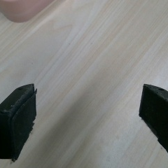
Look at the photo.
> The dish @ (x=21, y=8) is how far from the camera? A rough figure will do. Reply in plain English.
Measured from the camera, the dish @ (x=21, y=8) is 15 cm away.
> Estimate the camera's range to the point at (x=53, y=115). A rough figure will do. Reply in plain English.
The point at (x=53, y=115) is at a depth of 15 cm.
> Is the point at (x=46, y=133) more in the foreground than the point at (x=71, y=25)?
yep
